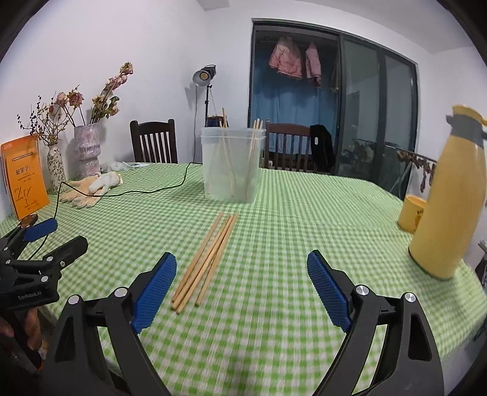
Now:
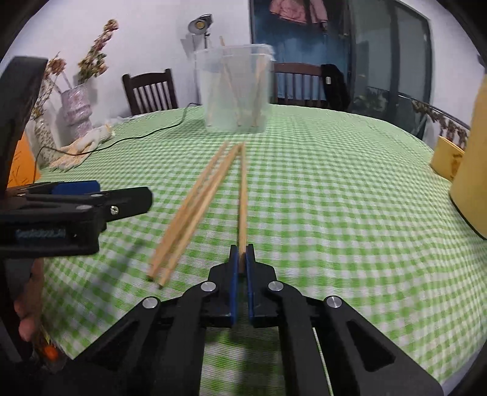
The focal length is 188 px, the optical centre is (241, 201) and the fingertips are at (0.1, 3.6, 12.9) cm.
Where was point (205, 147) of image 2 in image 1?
[205, 215]
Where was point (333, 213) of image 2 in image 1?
[295, 281]
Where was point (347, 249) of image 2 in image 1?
[301, 312]
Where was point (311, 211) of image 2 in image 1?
[279, 279]
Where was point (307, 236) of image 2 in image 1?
[273, 302]
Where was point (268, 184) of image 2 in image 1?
[250, 254]
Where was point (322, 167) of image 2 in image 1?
[293, 238]
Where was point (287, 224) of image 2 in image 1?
[260, 291]
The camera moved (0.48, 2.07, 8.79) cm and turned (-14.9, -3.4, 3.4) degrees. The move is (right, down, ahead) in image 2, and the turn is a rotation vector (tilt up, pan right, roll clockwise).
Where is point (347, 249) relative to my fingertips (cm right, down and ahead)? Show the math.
Same point in image 1: (301, 312)
Lens distortion: too large to triangulate
Estimated depth ≈ 12.8 cm
Right of the camera ≈ 8.4 cm
Down from the camera ≈ 3.8 cm
From the fingertips = (right, down, depth) - fingertips = (8.4, 3.8, 12.8) - (0.1, 3.6, 12.9) = (8.3, 0.2, -0.1) cm
Between the fingers? no
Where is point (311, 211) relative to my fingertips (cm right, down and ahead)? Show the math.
Same point in image 1: (279, 279)
Lens distortion: small
Corrected for the turn = (279, 279) rotated by (14.9, 3.4, -3.4) degrees = (291, 224)
Shift in x = 291 - 311 = -20 px
Pixels from centre = 291 - 241 = 50 px
Depth = (focal length × move right - pixels from centre × move ahead) / shift = (188 × 0.48 - 50 × 8.79) / (-20) = (90.24 - 439.5) / (-20) = -349.26 / (-20) = 17.5 cm
Right of the camera ≈ 6.9 cm
Down from the camera ≈ 1.0 cm
From the fingertips = (right, down, depth) - fingertips = (6.9, 1.0, 17.5) - (0.1, 3.6, 12.9) = (6.8, -2.6, 4.6) cm
Between the fingers? no
